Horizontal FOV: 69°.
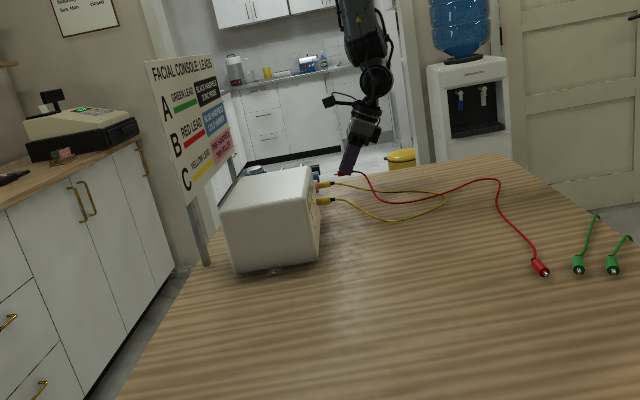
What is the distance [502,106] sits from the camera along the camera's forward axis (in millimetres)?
2194

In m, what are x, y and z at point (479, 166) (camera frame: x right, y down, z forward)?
(0.381, -0.080, 1.120)

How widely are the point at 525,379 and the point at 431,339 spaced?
0.113 m

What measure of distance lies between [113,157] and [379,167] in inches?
101.73

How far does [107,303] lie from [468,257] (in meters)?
1.817

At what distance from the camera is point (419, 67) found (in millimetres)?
2456

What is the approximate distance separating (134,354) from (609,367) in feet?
7.046

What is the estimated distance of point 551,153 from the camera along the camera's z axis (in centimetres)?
261.4

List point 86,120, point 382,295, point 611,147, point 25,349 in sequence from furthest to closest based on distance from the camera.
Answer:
point 611,147 > point 86,120 > point 25,349 > point 382,295

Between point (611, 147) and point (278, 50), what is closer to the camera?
point (611, 147)

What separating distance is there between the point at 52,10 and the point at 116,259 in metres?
1.344

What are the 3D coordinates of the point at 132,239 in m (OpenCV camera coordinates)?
(-0.951, 0.200, 2.381)

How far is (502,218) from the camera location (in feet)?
2.702

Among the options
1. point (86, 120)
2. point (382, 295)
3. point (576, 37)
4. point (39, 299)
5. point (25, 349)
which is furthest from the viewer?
point (576, 37)

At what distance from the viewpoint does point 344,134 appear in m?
5.132

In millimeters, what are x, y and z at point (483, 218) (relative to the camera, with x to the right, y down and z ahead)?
(292, 33, 838)

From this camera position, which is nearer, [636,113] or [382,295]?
[382,295]

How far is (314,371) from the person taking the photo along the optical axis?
534 mm

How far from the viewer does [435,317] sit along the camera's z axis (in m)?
0.588

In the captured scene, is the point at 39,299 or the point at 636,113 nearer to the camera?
the point at 39,299

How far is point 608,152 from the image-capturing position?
2.604 metres

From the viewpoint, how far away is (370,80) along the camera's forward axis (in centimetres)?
99.8

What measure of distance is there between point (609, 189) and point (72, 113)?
288.3 cm
